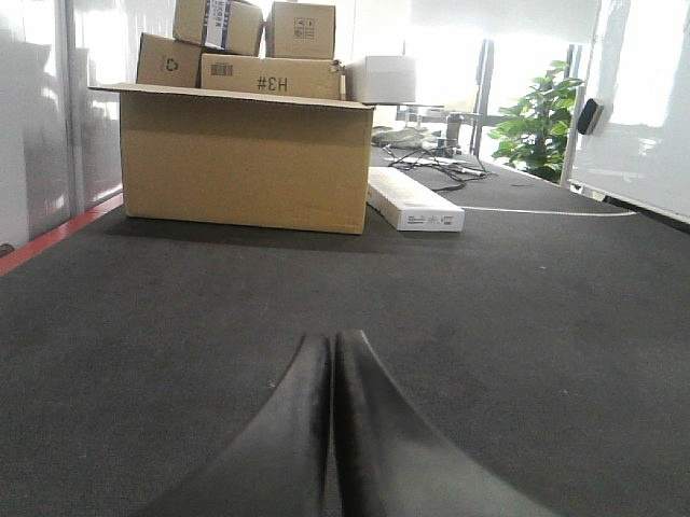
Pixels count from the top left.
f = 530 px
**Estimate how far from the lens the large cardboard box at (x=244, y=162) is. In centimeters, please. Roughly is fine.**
96cm

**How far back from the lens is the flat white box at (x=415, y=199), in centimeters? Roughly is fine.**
114cm

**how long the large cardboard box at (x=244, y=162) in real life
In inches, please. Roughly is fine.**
17in

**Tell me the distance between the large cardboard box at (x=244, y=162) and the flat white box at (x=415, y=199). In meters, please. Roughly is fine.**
0.39m

